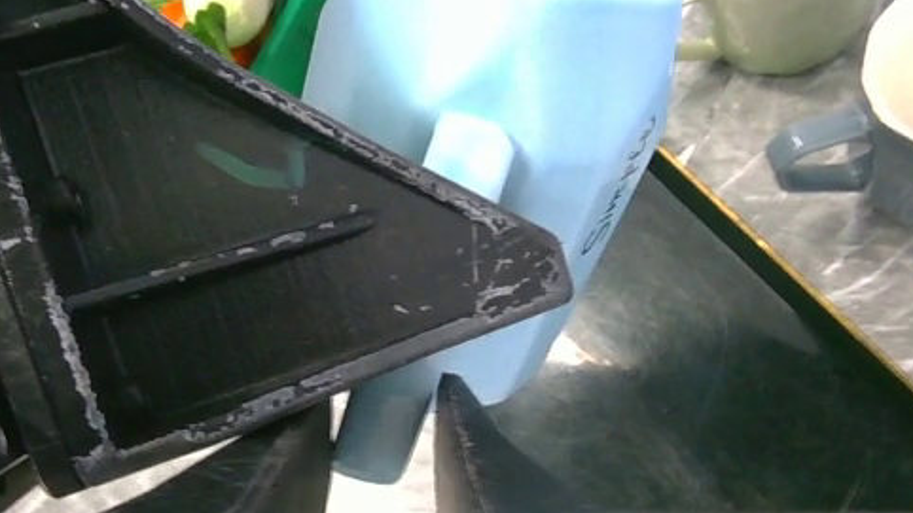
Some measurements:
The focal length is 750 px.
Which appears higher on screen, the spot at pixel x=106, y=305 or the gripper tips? In the photo, the spot at pixel x=106, y=305 appears higher than the gripper tips.
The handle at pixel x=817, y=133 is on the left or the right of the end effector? Confirmed: right.
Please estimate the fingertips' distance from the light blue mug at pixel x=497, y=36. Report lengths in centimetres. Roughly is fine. About 7 centimetres straight-line.
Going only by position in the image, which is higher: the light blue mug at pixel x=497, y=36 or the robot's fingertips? The light blue mug at pixel x=497, y=36 is higher in the image.
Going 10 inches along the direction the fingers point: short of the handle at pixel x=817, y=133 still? No.
